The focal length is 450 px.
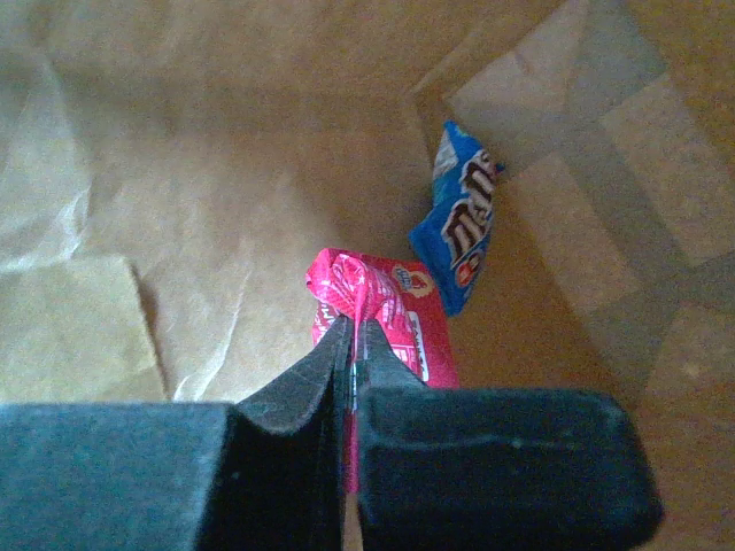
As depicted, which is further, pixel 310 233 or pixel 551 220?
pixel 551 220

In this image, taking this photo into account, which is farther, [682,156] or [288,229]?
[682,156]

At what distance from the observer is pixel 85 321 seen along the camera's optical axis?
0.574ft

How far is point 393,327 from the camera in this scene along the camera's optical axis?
0.501 ft

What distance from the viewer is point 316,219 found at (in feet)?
0.819

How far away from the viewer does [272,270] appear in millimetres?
229

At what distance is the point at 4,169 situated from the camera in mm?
190

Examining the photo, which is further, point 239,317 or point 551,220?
point 551,220

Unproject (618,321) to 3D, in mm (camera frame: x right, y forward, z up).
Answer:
(178, 330, -37)

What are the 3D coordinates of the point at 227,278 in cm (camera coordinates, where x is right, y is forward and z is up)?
(-7.1, 21.7, -0.3)

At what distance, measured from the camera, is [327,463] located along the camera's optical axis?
63 mm

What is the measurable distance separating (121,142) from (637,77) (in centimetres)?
31.6

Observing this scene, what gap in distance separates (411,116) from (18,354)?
25.4cm

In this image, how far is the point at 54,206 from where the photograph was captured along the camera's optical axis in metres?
0.194

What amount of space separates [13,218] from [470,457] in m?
0.223

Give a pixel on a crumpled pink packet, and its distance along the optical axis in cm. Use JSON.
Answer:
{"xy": [385, 304], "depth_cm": 15.3}

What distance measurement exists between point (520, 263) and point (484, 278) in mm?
38

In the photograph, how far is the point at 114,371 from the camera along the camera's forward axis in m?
0.180
